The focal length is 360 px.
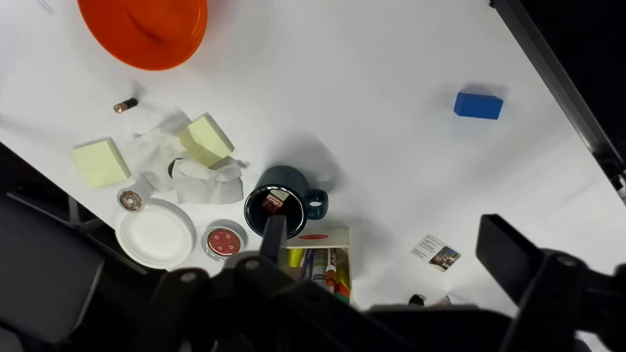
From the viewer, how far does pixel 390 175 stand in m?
0.625

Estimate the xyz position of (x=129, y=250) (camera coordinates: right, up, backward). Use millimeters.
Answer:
(-373, -144, -719)

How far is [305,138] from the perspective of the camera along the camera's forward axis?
1.986 ft

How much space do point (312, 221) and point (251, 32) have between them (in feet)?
1.127

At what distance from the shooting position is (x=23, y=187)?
4.084ft

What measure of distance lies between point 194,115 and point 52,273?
85.1 centimetres

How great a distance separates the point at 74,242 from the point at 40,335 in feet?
1.216

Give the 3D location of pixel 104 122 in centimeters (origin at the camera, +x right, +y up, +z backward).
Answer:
(-36.5, 9.8, -62.0)

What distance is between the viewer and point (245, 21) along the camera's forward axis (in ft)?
1.754

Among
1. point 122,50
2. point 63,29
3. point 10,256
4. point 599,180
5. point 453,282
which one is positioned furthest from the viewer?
point 10,256

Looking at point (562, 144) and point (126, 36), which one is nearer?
point (126, 36)

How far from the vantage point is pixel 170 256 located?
28.66 inches

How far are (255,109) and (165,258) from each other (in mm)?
371

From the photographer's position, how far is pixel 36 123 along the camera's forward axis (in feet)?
2.073

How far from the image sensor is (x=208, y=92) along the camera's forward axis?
584mm

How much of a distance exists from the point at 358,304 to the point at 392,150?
1.151 feet

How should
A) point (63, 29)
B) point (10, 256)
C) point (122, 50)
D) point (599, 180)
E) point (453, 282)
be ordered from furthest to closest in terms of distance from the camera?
point (10, 256) → point (453, 282) → point (599, 180) → point (63, 29) → point (122, 50)

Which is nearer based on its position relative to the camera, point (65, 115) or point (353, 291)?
point (65, 115)

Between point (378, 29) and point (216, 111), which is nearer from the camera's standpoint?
point (378, 29)

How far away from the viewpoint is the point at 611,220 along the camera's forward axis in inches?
24.74

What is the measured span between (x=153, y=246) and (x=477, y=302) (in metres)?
0.666

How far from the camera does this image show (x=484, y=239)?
0.506ft

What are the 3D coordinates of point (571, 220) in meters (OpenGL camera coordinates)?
(0.452, -0.074, -0.636)
